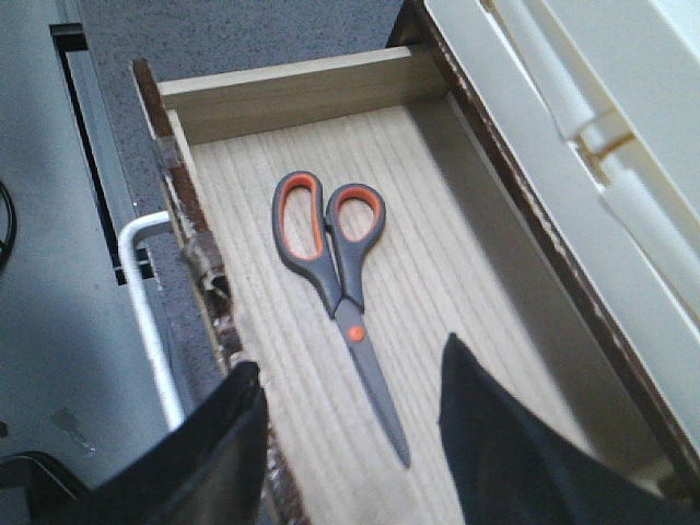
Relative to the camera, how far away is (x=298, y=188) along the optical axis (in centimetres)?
36.5

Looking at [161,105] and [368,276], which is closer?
[161,105]

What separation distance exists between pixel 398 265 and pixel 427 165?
3.39 inches

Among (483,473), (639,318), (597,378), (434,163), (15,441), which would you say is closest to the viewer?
(483,473)

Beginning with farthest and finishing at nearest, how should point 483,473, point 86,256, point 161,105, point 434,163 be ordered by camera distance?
point 86,256
point 434,163
point 161,105
point 483,473

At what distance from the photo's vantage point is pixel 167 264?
43.8cm

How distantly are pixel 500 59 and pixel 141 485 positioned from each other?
29.2 centimetres

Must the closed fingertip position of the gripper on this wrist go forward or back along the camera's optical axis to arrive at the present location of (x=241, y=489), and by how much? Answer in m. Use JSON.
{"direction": "back", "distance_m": 0.035}

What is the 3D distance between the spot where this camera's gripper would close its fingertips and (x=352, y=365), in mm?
205

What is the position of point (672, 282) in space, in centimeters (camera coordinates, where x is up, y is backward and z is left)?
(-1.4, -23.6, -14.1)

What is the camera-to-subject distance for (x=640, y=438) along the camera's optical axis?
0.326 metres

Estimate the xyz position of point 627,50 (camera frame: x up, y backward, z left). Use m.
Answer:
(0.083, -0.226, -0.117)

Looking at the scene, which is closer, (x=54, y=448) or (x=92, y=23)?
(x=92, y=23)

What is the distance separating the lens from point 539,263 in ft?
1.224

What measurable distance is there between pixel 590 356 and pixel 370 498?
16.8 centimetres

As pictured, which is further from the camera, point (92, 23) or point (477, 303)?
point (92, 23)

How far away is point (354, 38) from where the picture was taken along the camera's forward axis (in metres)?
0.630

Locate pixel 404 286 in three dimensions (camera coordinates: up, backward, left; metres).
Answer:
(-0.024, -0.349, -0.037)

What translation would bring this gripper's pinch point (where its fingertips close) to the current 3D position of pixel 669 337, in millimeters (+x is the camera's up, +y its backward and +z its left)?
(-7, -126, -141)

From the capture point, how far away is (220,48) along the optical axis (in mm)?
564

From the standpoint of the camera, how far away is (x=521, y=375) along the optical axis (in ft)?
1.097

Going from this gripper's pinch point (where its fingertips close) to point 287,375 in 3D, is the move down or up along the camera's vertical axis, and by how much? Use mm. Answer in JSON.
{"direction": "down", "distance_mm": 40}

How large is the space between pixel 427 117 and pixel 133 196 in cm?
25.2

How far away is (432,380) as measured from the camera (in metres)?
0.324

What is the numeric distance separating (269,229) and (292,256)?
0.027 metres

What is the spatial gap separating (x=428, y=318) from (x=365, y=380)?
0.059 m

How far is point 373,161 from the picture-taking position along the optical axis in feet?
1.274
